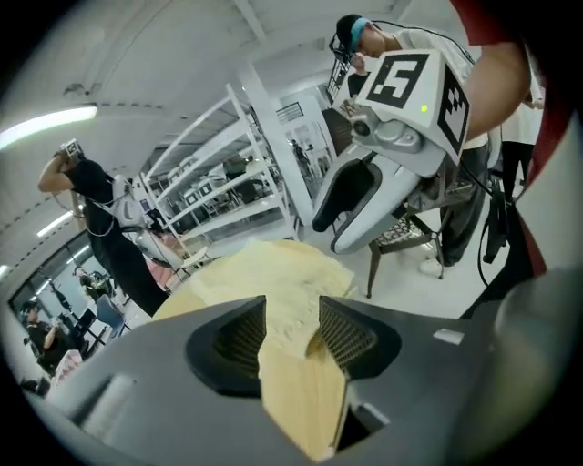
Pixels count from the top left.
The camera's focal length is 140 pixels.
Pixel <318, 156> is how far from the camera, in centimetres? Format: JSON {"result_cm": 365.4}
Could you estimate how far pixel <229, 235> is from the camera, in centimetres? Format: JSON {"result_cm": 261.5}
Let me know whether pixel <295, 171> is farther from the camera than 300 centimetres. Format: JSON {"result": false}
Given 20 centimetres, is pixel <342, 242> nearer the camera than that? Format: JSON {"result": true}
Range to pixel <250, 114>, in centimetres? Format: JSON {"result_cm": 152.9}
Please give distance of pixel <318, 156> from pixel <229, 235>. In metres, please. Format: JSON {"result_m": 3.209}
